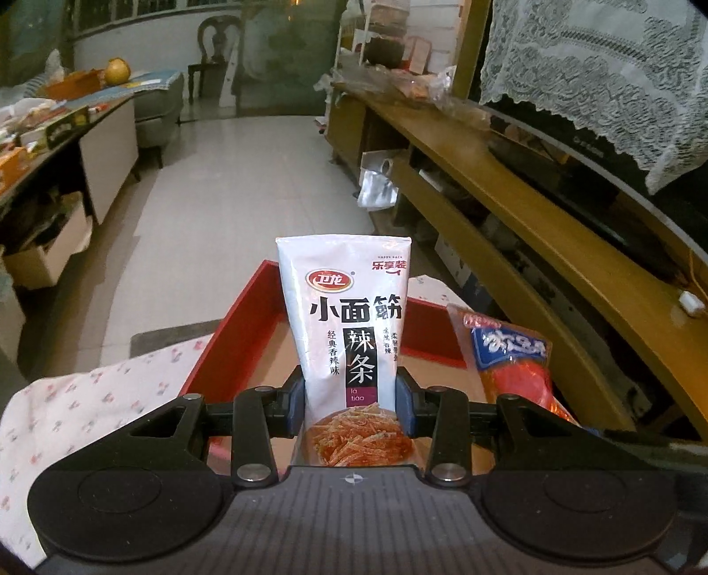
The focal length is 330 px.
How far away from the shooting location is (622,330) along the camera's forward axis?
263 millimetres

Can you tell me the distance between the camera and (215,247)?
2.946 ft

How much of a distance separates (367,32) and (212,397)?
156.4 centimetres

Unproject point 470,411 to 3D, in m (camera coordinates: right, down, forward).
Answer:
(0.035, 0.035, 0.093)

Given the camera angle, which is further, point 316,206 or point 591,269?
point 316,206

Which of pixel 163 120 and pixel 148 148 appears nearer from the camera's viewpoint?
pixel 163 120

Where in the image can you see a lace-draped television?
(620, 146)

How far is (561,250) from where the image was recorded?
0.340 m

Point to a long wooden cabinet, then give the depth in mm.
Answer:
(552, 230), 379 mm

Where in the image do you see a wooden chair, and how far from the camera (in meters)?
(212, 48), 2.432 meters

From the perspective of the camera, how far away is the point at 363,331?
147mm

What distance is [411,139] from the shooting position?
612mm

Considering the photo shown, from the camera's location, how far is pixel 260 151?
1526mm

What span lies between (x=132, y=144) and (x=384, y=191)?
40.84 inches

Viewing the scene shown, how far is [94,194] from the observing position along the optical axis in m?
0.678

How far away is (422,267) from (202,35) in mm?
3501

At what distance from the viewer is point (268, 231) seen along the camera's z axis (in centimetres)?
98.8

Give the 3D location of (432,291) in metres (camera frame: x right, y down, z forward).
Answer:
(0.103, -0.010, 0.432)

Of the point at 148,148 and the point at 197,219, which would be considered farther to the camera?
the point at 148,148

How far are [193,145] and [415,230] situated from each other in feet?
4.752
